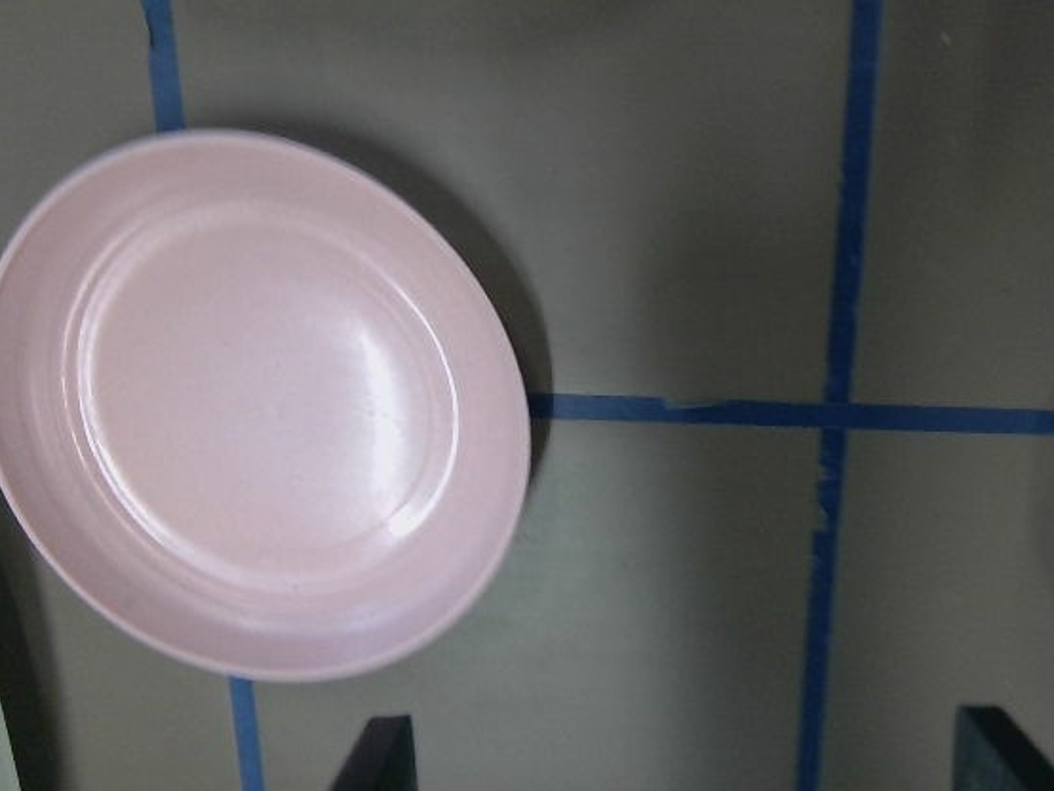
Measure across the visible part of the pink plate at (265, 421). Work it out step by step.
Physical size ~ 22.3 cm
Edges: (262, 135), (262, 677)
Size in the image = 677 - 135 = 542 px
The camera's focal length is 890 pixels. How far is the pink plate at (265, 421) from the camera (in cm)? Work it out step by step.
Depth = focal length * physical size / size in the image = 890 * 22.3 / 542 = 36.6 cm
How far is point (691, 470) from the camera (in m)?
0.375
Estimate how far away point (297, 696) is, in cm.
42.4
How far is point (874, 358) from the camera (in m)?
0.355
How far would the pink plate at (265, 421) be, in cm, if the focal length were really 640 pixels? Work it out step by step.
Depth = focal length * physical size / size in the image = 640 * 22.3 / 542 = 26.3 cm
